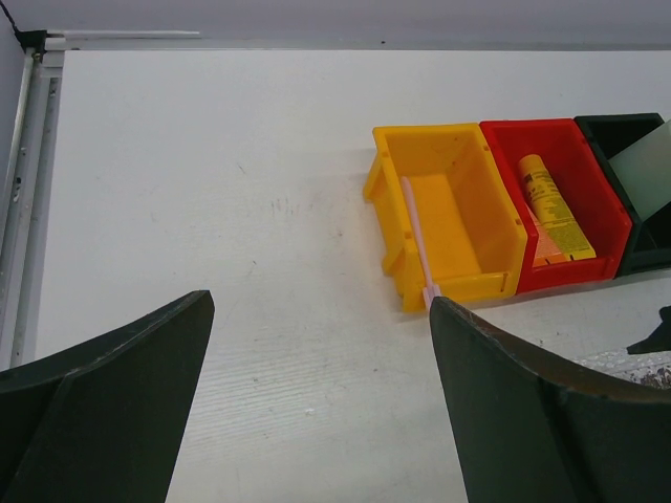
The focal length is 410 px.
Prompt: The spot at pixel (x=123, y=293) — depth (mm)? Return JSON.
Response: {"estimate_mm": 381}

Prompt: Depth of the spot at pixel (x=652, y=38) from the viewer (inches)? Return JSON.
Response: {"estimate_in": 27.9}

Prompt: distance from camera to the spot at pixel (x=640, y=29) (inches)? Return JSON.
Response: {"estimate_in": 27.2}

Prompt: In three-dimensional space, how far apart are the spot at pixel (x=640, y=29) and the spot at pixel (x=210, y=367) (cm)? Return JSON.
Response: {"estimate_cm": 85.7}

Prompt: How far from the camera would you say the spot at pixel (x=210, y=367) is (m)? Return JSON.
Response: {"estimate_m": 0.366}

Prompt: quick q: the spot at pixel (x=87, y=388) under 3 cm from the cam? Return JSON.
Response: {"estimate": false}

